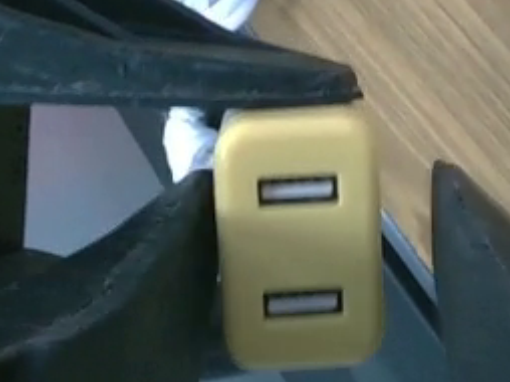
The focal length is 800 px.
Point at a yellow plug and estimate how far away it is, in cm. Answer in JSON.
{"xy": [298, 187], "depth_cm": 12.6}
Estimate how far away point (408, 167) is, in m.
0.32
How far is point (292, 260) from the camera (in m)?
0.13
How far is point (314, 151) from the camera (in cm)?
12.5
